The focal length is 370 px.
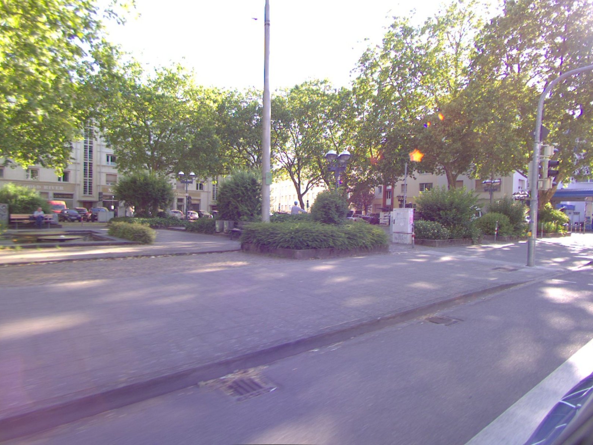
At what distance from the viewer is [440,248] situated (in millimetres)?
14688

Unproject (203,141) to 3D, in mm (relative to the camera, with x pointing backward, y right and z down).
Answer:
(-35220, -9066, -7593)

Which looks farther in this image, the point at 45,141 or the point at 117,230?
the point at 45,141

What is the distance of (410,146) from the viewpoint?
3641cm

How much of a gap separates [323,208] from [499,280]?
6.16 metres

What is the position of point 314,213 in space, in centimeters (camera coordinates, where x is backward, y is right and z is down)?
(-1350, 63, -33)

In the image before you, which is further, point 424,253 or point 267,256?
point 424,253

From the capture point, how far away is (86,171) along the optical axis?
53.4m

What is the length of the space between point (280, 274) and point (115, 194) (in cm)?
2078

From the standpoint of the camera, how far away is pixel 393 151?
37.1 meters

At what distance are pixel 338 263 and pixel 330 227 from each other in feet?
7.73

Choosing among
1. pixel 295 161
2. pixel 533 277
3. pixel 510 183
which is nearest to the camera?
pixel 533 277

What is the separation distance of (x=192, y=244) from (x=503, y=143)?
22.6 metres

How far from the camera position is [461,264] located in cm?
1077

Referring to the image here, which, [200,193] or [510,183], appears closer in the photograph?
[510,183]

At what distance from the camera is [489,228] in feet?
73.1

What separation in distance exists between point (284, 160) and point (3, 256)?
53351 millimetres

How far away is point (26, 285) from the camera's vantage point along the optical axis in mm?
5748

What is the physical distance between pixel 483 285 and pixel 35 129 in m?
37.8

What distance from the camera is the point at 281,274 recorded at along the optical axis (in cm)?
782

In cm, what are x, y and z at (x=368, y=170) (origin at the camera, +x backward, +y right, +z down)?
(-4627, 887, -617)

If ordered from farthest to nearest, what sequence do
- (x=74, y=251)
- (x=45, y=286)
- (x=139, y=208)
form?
(x=139, y=208), (x=74, y=251), (x=45, y=286)

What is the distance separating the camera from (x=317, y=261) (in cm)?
972
